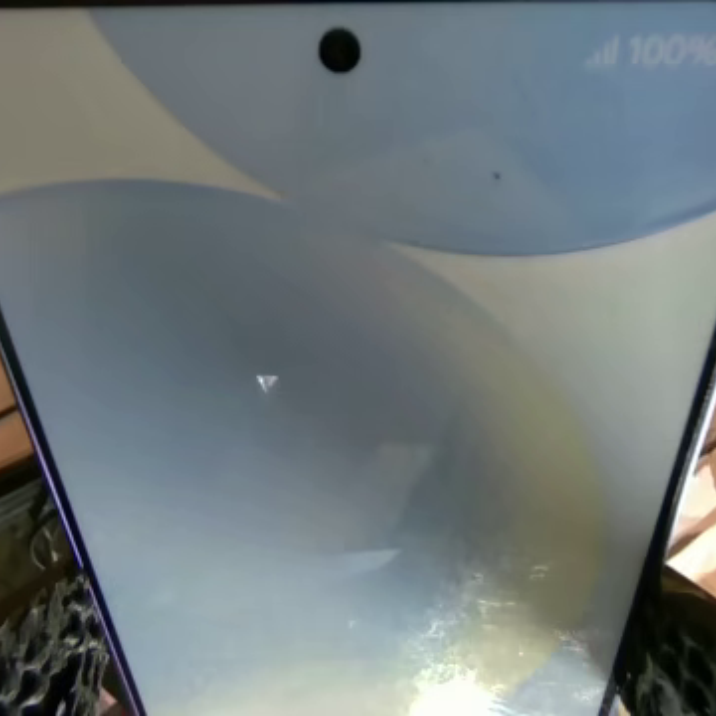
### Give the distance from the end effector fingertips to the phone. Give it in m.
0.057

